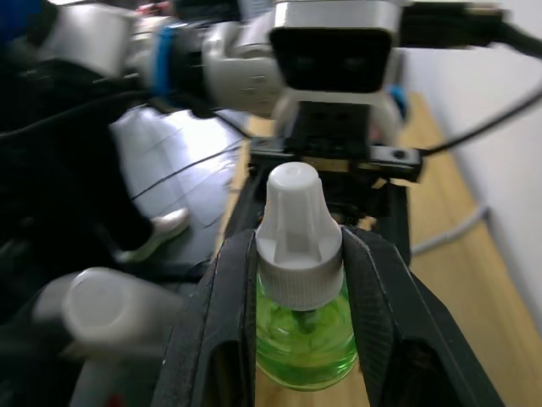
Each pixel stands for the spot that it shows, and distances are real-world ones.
The direct distance between the spot at pixel <328, 302> and the spot at pixel <515, 307> works out to 29.4 centimeters.
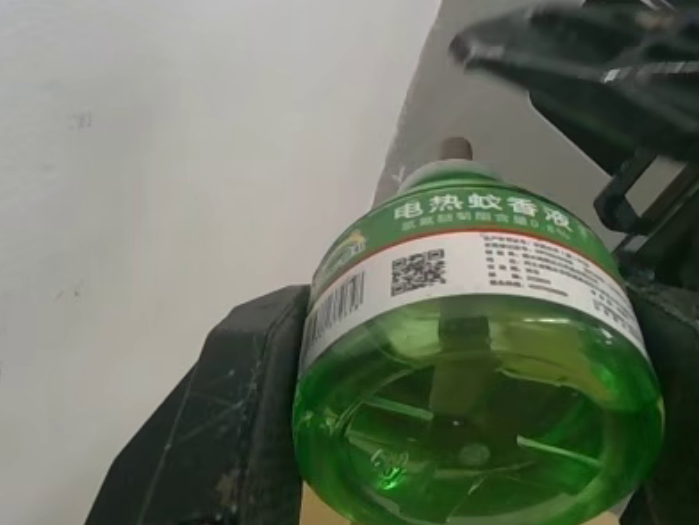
The direct distance between the spot at pixel <125, 143> and the spot at pixel <441, 168> works out to 17.1 centimeters.
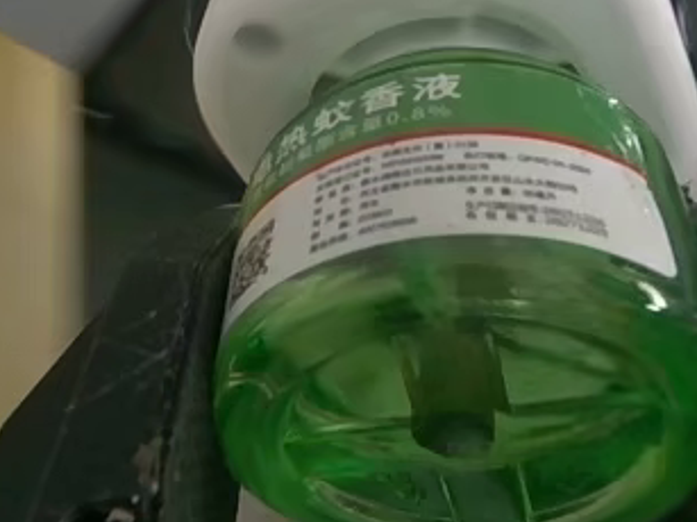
The direct distance between the spot at pixel <489, 255> and the spot at pixel <239, 352> works out to 2.0 centimeters.
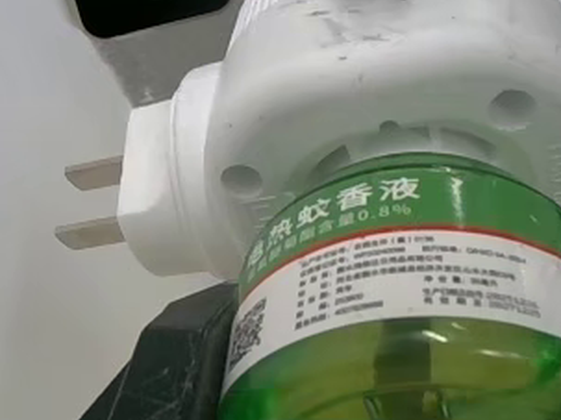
The direct distance between the spot at pixel <230, 189> and the spot at pixel <328, 248> works out to 2.8 centimeters.
